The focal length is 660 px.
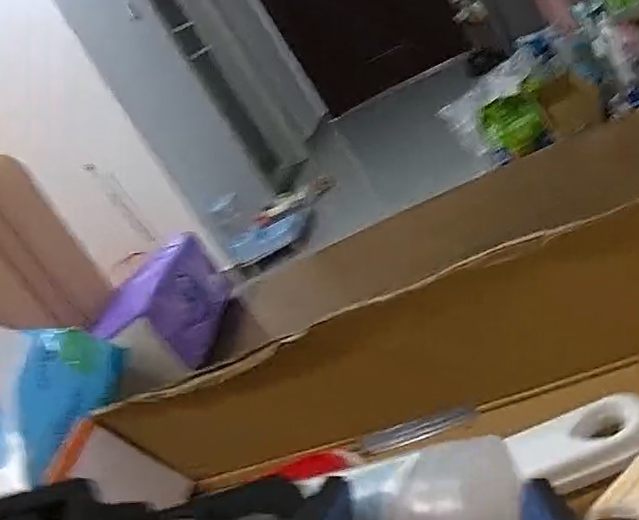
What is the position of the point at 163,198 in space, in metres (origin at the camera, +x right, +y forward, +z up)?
(-0.677, 2.821, 0.270)

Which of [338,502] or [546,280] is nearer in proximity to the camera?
[338,502]

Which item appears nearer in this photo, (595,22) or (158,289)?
(158,289)

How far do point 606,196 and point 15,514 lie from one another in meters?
0.348

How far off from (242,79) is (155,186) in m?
1.381

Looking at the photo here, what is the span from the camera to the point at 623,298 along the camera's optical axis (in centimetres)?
22.7

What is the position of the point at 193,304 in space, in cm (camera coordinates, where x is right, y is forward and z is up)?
(-9.8, 50.9, -3.3)

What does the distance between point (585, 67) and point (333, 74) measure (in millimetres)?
2794

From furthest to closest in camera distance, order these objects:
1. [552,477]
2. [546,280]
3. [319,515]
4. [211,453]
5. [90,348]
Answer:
[90,348]
[211,453]
[546,280]
[552,477]
[319,515]

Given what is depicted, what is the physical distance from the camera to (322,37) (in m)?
4.550

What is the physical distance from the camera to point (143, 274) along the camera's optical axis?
53.6 cm

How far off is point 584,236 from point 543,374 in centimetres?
6.4

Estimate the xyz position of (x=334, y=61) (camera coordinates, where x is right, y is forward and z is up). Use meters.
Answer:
(0.070, 4.616, 1.419)

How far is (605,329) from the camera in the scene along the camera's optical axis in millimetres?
235

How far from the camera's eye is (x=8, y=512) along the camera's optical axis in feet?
0.357

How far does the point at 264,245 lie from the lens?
303.0 cm

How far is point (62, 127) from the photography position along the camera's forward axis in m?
2.707

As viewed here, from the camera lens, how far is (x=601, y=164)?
395 mm

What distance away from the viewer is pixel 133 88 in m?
2.807

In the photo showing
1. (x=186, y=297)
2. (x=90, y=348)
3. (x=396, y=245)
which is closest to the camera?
(x=90, y=348)

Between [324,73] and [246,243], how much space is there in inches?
80.00

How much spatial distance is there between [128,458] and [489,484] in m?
0.249
